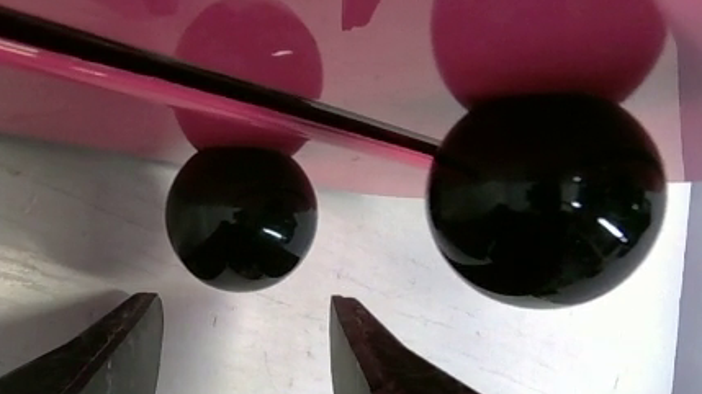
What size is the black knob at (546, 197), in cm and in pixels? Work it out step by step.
Physical size ≈ 2.7 cm
Opposite edges: (546, 95), (546, 304)
Size in pixels = 304 - 95 = 209 px
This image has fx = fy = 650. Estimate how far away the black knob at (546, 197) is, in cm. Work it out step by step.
Distance = focal length · physical size / size in pixels = 650 · 2.7 / 209 = 8.4 cm
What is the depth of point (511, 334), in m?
0.31
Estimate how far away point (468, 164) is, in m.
0.08
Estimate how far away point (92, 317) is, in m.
0.15
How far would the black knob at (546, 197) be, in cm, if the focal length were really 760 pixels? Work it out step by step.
Distance = focal length · physical size / size in pixels = 760 · 2.7 / 209 = 9.8 cm
